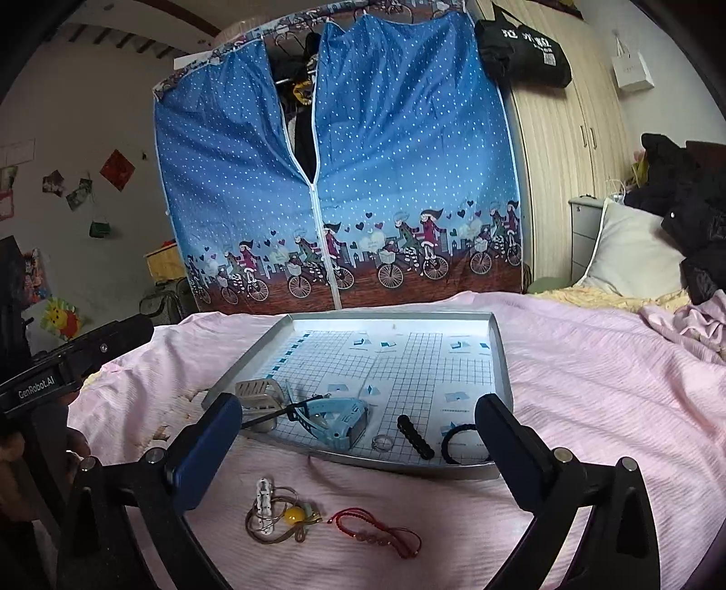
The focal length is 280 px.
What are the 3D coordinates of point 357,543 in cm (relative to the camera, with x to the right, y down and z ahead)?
(-0.1, 17.6, 16.3)

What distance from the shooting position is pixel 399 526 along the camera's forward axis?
0.565ft

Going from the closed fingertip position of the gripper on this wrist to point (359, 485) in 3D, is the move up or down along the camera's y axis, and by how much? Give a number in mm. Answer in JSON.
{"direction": "down", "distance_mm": 112}

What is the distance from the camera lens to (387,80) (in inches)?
29.21

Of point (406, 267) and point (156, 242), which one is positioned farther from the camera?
point (156, 242)

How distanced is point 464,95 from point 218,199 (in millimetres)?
1064

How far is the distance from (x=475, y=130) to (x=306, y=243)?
763 millimetres

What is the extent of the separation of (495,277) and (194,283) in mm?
1378

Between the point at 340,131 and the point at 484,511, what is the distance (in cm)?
110.8

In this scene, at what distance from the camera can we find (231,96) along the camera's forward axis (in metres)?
0.794

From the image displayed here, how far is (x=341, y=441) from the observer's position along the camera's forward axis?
236mm

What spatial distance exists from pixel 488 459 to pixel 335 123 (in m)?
1.080

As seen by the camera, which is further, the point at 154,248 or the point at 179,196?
the point at 154,248

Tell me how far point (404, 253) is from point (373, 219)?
0.546 ft

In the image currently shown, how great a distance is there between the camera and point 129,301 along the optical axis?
1797 mm

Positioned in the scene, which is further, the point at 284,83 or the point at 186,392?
the point at 284,83

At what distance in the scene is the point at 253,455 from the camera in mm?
265

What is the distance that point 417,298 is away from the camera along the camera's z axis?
1062 mm

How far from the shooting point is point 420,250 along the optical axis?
975 millimetres

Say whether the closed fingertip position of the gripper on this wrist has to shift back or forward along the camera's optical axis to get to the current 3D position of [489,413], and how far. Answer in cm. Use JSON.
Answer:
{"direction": "back", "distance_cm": 3.8}

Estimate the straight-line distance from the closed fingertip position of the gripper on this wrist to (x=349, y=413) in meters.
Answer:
0.133

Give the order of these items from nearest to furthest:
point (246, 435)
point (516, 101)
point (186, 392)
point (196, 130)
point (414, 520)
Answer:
point (414, 520), point (246, 435), point (186, 392), point (516, 101), point (196, 130)

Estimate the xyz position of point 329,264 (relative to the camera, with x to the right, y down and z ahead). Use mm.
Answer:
(-110, -196, 1051)

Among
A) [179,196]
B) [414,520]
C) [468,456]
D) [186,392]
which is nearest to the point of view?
[414,520]

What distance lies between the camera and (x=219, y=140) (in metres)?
0.904

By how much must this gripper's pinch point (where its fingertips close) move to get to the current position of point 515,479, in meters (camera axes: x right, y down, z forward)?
(0.048, 0.015, -0.063)

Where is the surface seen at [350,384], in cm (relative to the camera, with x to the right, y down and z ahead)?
(-1.1, 8.6, 34.8)
